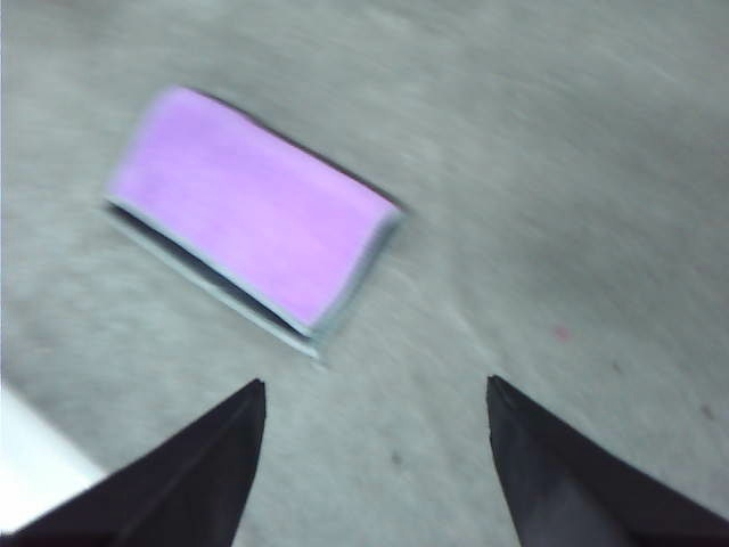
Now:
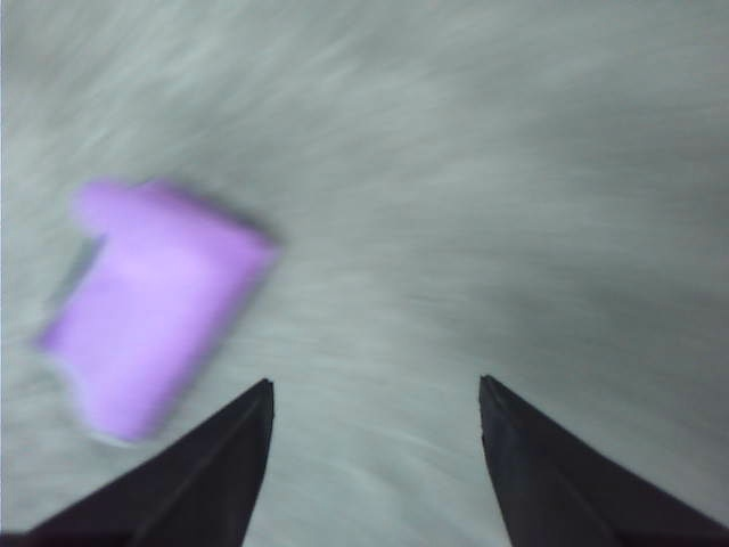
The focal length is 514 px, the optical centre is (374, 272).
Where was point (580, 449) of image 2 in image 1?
on the gripper
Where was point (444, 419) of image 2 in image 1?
[412, 245]
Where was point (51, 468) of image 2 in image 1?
[114, 301]
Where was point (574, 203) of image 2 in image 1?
[501, 101]
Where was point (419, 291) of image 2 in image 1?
[395, 163]
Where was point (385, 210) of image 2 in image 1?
[371, 107]
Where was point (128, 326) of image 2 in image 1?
[173, 193]
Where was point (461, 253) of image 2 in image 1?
[425, 136]
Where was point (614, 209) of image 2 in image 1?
[526, 105]
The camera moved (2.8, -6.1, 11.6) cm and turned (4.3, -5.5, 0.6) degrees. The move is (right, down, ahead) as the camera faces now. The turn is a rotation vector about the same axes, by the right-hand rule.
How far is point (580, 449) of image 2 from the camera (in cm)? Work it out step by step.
Same point in image 1: it moves with the camera, so can't triangulate
Estimated depth ≈ 8.9 cm
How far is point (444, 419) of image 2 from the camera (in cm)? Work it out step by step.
Same point in image 1: (412, 245)
Lens distortion: small
Without the rotation = (412, 245) rotated by (-4.3, 5.5, -0.6) degrees = (462, 283)
Shift in y = 283 − 419 = -136 px
Pixels from centre = 283 − 272 = 11 px
Depth = (focal length × move down − pixels from centre × move ahead) ÷ shift = (514 × (-6.1) − 11 × 11.6) ÷ (-136) = (-3135.4 − 127.6) ÷ (-136) = -3263 ÷ (-136) = 24.0 cm
